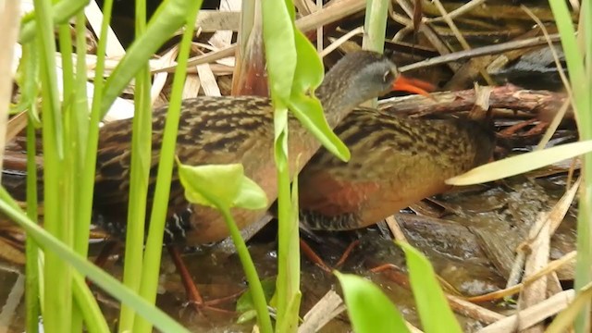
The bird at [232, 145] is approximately 6.7 centimeters in width.
